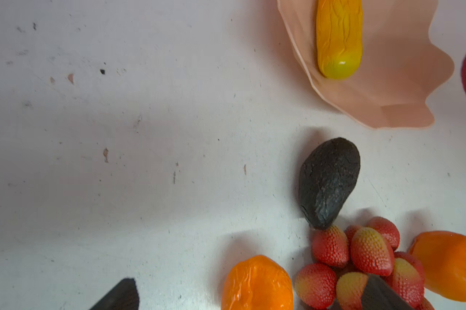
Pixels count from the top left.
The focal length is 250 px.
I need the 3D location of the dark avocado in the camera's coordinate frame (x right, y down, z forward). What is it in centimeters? (7.7, 2.0, 22.9)
